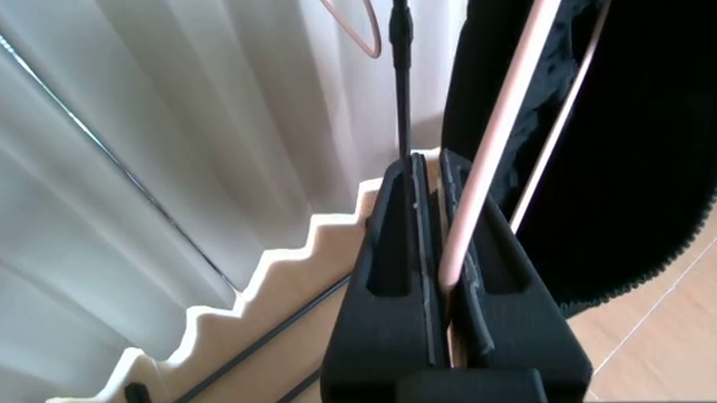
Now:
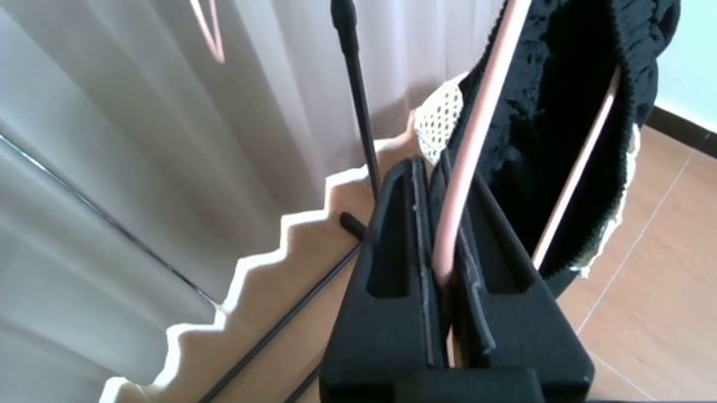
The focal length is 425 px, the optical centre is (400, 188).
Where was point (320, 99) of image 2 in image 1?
[365, 106]
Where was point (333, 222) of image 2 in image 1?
[361, 227]
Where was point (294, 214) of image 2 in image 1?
[325, 215]
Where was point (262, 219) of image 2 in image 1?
[291, 213]
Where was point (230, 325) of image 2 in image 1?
[247, 313]
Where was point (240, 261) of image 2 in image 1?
[266, 252]
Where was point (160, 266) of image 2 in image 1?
[189, 247]
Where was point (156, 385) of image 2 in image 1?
[170, 362]
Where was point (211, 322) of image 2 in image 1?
[230, 308]
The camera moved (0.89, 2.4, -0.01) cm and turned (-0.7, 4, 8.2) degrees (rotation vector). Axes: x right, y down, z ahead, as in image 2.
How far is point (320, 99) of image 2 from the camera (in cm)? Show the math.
Match in image 1: (365, 106)
Lens distortion: small
Without the rotation = (365, 106) rotated by (0.7, -4, -8.2) degrees = (323, 108)
Disparity in y = 108 - 99 = 9 px, too small to triangulate
Depth by eye ≈ 114.6 cm
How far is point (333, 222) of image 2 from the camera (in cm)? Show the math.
Match in image 1: (361, 227)
Lens distortion: small
Without the rotation = (361, 227) rotated by (0.7, -4, -8.2) degrees = (337, 229)
Disparity in y = 229 - 222 = 7 px, too small to triangulate
Depth by eye ≈ 140.2 cm
